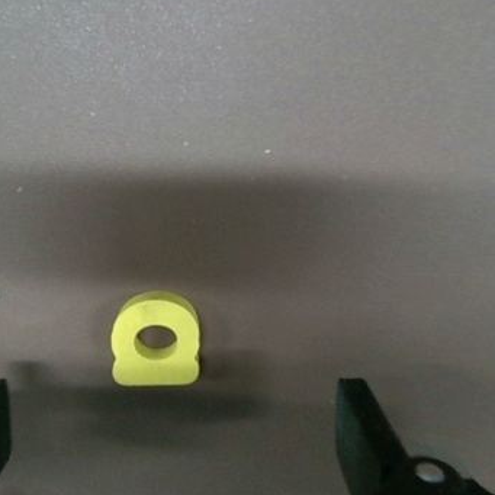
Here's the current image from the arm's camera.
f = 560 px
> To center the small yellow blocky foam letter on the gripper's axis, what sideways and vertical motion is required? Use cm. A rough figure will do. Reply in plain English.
You point straight at the small yellow blocky foam letter after moving 1cm to the left and 1cm up.
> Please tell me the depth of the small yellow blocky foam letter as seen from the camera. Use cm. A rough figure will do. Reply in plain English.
The distance from the camera to the small yellow blocky foam letter comes out to 16cm.
